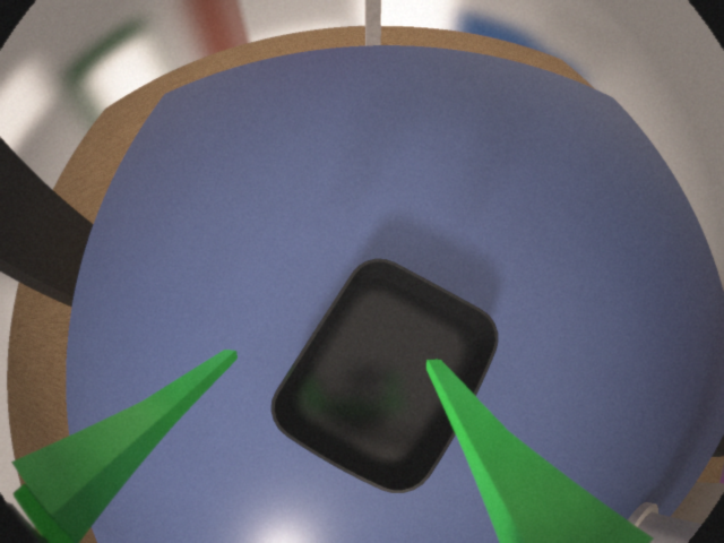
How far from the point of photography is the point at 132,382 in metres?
0.193

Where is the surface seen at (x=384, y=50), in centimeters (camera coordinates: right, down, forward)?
(4.9, -49.3, 44.2)

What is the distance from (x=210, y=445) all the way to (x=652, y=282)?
60.3 centimetres

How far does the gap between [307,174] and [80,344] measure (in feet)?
1.306

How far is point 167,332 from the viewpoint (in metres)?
0.217

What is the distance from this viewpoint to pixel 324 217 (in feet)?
0.863

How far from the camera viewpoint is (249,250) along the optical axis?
0.250 m

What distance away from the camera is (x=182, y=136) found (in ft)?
1.119

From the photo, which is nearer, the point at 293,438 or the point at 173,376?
the point at 293,438

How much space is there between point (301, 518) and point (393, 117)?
0.478 metres

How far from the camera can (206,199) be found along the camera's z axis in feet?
0.917

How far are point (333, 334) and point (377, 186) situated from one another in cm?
16.4

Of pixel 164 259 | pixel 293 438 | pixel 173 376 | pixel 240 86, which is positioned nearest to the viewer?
pixel 293 438

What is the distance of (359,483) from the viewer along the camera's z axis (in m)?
0.168

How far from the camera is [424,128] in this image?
1.049 feet

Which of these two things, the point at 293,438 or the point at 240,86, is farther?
the point at 240,86

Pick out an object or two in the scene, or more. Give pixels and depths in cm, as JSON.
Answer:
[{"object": "tray", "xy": [384, 376], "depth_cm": 20.2}]

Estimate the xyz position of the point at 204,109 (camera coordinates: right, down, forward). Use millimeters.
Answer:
(-300, -308, 371)
